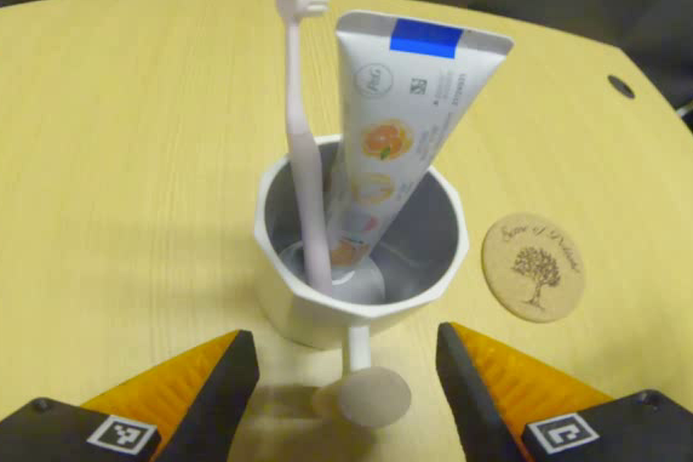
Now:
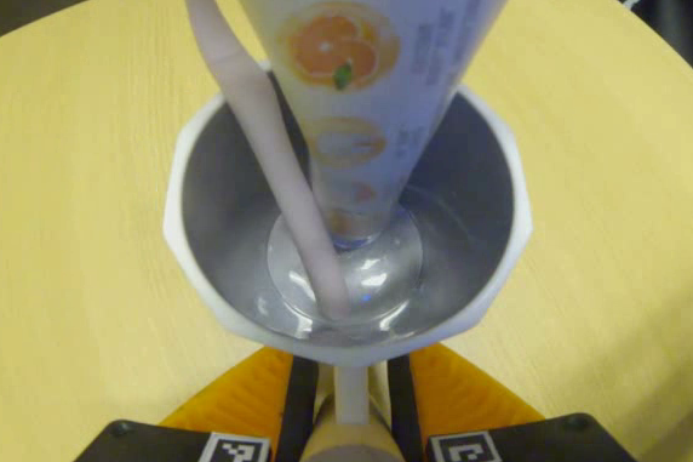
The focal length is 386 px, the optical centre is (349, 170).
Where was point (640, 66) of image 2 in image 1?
[680, 163]
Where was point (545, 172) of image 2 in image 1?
[615, 221]
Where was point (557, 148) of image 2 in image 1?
[623, 207]
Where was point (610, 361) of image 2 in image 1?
[644, 364]
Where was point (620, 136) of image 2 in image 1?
[662, 210]
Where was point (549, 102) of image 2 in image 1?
[620, 175]
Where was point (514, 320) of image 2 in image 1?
[593, 316]
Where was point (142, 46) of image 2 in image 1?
[328, 46]
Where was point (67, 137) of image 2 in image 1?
[256, 97]
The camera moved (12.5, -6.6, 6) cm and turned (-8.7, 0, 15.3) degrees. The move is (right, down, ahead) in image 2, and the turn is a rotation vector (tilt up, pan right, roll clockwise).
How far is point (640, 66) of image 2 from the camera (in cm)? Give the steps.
In image 1: (680, 163)
Lens distortion: too large to triangulate
Estimated depth ~ 36.1 cm
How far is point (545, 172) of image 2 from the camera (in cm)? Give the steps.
In image 1: (615, 221)
Lens distortion: too large to triangulate
Estimated depth ~ 26.8 cm
